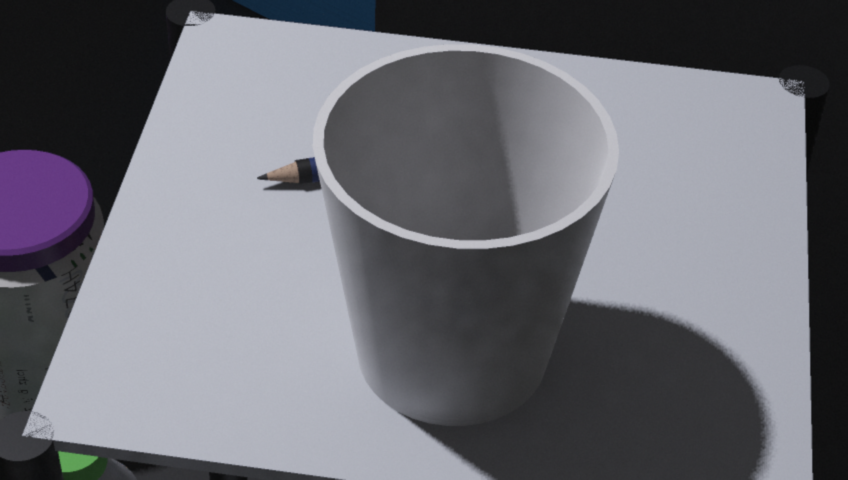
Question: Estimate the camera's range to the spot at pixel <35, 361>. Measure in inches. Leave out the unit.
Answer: 33.2

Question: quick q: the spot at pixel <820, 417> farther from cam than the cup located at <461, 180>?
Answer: Yes

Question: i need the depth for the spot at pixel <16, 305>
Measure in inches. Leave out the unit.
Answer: 32.1

